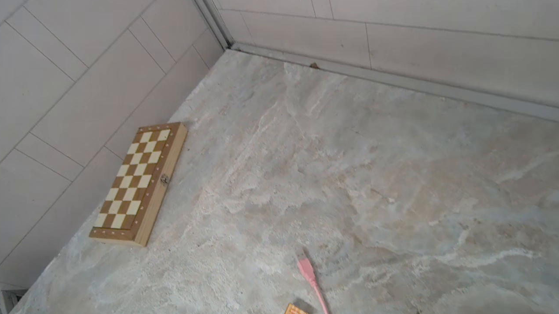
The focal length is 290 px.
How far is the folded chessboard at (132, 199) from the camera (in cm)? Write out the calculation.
True size ≈ 23.5 cm
Opposite edges: (117, 241), (160, 124)
Size in the image = √((160 − 117)² + (241 − 124)²) = 125 px
Distance = focal length × true size ÷ size in the image = 290 × 23.5 ÷ 125 = 54.5 cm
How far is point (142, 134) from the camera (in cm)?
63.8
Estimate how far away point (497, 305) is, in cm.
29.2
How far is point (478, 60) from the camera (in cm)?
39.9
